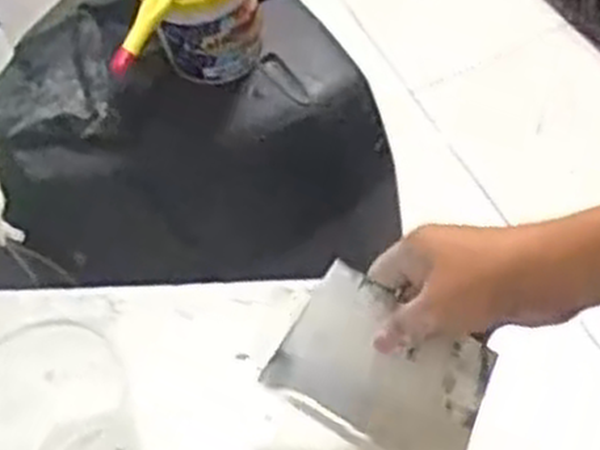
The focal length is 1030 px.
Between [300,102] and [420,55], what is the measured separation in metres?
1.036

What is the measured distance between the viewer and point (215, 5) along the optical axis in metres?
0.973

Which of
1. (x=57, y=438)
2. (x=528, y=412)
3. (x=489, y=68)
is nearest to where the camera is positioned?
(x=57, y=438)

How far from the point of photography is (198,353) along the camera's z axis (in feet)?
2.414

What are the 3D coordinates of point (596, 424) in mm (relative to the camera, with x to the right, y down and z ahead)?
(445, 299, 1538)

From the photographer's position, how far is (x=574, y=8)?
203.5 cm

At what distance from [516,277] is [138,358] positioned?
0.954ft

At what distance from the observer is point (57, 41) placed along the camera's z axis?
1098 millimetres

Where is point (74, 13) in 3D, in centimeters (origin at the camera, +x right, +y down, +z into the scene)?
(-24.3, -22.8, 110.8)

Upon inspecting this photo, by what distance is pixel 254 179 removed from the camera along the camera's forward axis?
41.83 inches

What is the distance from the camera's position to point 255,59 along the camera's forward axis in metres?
1.056

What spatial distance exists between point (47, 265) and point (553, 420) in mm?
864

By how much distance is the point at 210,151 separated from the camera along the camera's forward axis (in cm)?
105.3

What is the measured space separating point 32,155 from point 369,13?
1.229m

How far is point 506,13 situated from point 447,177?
428 millimetres

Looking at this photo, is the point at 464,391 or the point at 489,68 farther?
the point at 489,68

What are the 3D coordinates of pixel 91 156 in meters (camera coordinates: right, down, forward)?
(-0.207, -0.068, 1.026)

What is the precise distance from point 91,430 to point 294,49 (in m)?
0.557

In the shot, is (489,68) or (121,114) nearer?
(121,114)

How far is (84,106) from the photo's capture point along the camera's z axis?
1041mm

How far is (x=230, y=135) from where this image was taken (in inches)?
41.48

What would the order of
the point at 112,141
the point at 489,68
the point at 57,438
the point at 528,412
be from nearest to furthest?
1. the point at 57,438
2. the point at 112,141
3. the point at 528,412
4. the point at 489,68

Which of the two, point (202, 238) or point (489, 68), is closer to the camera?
point (202, 238)
